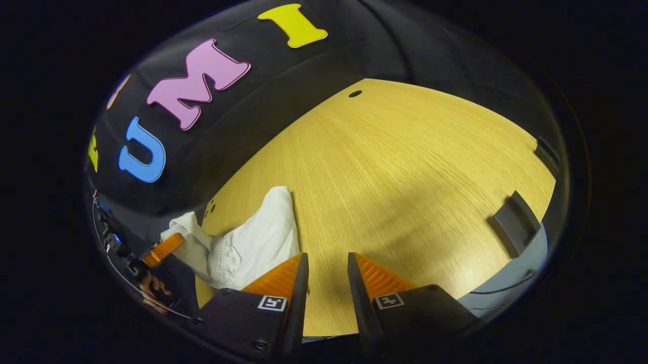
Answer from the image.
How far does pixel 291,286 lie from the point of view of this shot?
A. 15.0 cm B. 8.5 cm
B

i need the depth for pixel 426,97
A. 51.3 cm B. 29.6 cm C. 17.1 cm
B

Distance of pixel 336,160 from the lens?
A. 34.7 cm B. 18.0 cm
A

